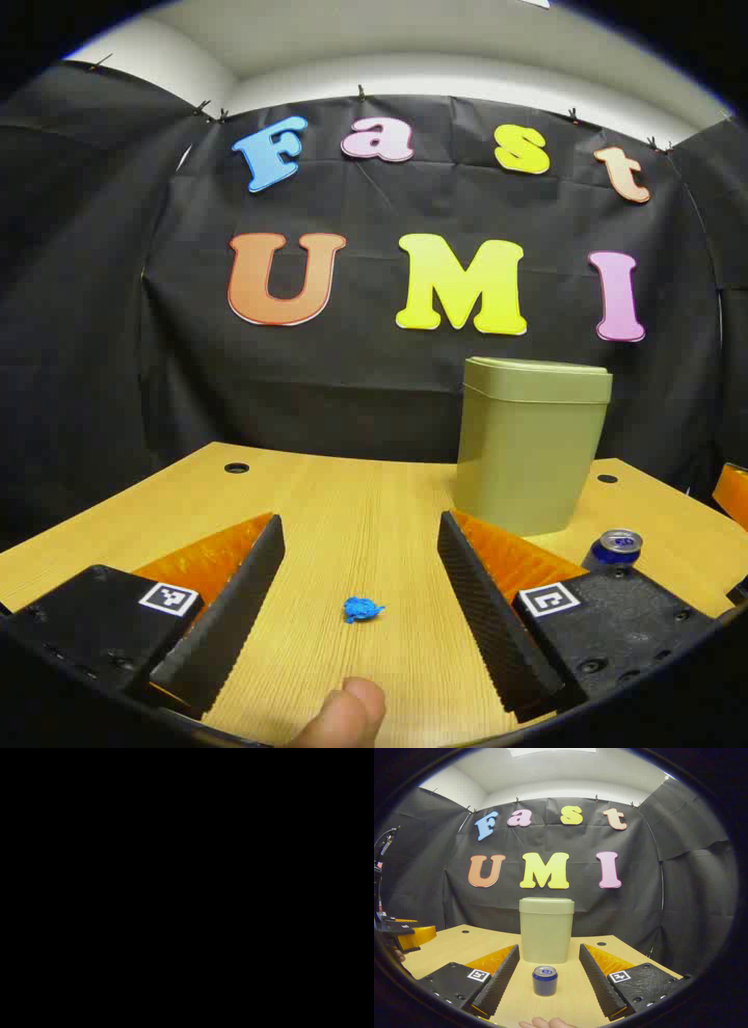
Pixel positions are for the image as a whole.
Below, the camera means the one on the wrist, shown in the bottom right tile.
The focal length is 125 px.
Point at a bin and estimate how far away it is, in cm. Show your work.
Pixel: (546, 930)
Opposite edges: (520, 930), (571, 931)
Size in the image = √((571 - 520)² + (931 - 930)²) = 51 px
Actual size ≈ 18.7 cm
Depth = focal length × actual size / size in the image = 125 × 18.7 / 51 = 45.8 cm
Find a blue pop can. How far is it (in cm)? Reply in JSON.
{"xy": [545, 980], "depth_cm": 19.8}
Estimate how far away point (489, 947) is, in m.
0.528
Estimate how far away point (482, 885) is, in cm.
85.8
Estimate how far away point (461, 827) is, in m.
0.874
